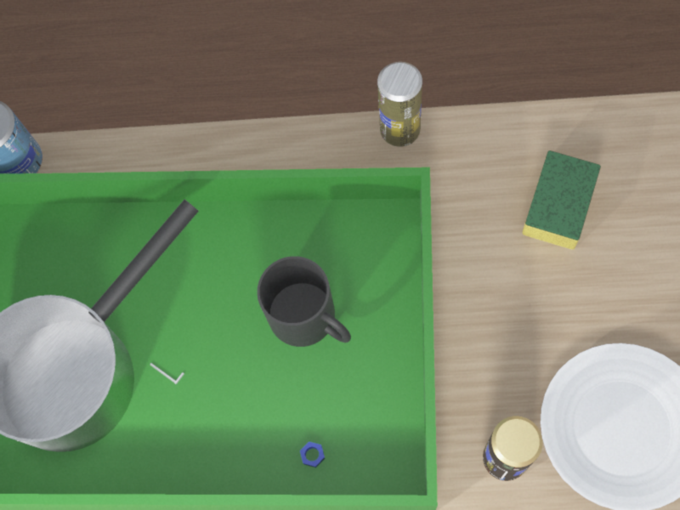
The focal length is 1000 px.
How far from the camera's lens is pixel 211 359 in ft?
4.015

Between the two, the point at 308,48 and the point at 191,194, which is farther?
the point at 308,48

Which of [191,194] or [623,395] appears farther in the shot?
[191,194]

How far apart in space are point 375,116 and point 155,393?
456mm

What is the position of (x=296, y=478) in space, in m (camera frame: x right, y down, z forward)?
(-0.051, 0.261, 1.171)

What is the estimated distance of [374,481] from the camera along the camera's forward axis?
1.164 m

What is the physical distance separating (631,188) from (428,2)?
3.345 feet

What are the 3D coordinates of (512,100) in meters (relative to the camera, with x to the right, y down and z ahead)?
(0.357, -0.320, 2.072)

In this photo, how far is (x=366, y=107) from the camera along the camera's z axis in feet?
6.845

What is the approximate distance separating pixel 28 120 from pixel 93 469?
1142 millimetres

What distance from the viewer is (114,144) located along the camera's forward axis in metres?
1.332

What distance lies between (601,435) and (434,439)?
0.209 meters

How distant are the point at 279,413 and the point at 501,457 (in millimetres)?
289

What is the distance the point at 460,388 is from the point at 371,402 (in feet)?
0.355

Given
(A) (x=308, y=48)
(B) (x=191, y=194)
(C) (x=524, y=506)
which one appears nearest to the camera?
(C) (x=524, y=506)

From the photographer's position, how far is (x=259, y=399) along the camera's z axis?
1204 mm

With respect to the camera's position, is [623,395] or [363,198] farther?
[363,198]

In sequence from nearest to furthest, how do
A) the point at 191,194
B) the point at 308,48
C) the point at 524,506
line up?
the point at 524,506 → the point at 191,194 → the point at 308,48

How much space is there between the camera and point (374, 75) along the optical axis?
2.110m

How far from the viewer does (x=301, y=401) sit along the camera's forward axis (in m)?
1.200

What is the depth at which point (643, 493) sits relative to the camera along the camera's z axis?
3.711ft

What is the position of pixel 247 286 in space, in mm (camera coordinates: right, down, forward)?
(-116, 39, 1252)

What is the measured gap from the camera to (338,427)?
1.188m
